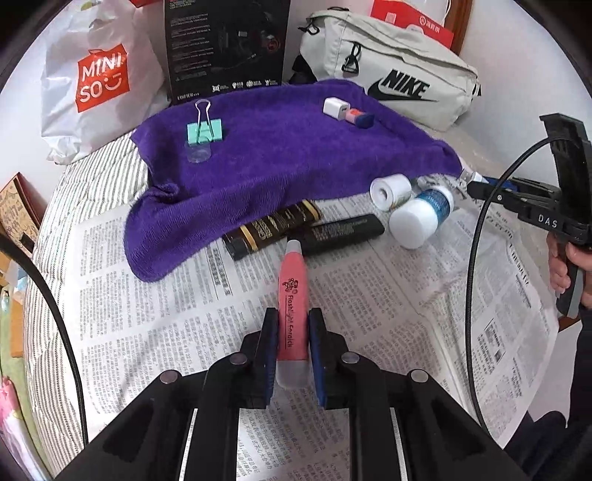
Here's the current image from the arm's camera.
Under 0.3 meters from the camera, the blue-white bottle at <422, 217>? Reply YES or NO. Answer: YES
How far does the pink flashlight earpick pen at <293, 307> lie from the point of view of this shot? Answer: 11.7 centimeters
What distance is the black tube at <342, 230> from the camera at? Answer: 16.6 centimeters
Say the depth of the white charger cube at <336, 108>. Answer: 26.9 centimeters
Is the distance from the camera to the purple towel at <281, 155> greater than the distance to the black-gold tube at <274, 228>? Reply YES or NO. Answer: YES
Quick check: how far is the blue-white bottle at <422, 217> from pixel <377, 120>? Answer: 22.7 centimeters
